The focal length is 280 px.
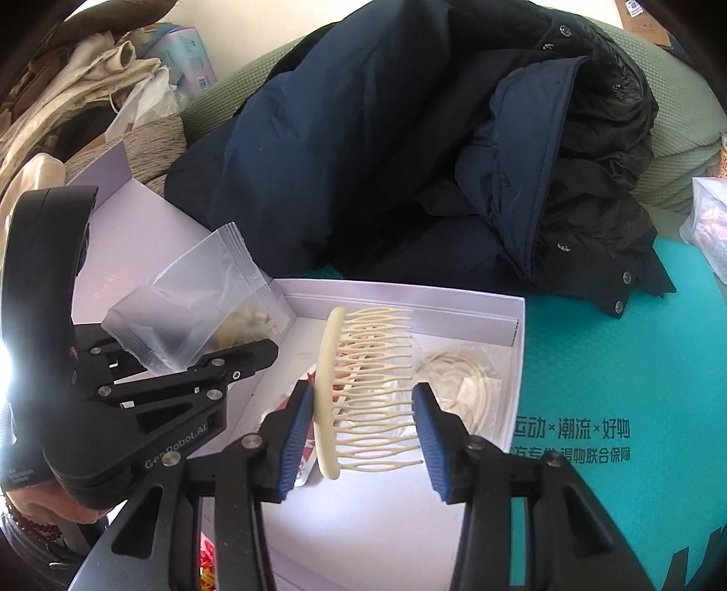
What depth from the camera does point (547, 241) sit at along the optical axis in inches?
6.89

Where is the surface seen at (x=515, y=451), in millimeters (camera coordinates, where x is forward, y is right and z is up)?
(155, 108, -95)

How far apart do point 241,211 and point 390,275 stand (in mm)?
142

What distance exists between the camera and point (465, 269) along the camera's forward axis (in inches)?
8.15

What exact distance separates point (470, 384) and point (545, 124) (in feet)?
0.565

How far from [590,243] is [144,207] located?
429mm

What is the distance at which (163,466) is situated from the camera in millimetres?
58

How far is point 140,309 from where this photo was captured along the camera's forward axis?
4.22 inches

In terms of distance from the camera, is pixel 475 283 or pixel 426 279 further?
pixel 426 279

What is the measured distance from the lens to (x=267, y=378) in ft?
0.847

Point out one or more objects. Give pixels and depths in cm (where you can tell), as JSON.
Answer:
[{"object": "white box", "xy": [517, 345]}, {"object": "cream comb", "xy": [359, 386], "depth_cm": 12.5}]

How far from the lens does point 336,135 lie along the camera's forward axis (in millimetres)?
153

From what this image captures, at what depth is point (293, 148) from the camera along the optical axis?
0.529 feet

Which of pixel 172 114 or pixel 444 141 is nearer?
pixel 444 141

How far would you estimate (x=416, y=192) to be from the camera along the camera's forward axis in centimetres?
21.6

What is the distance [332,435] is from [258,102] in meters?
0.247

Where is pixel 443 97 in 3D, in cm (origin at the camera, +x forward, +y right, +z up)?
(15.7, 6.2, 16.3)

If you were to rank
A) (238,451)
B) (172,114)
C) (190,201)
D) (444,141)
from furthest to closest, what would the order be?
(172,114) → (190,201) → (444,141) → (238,451)
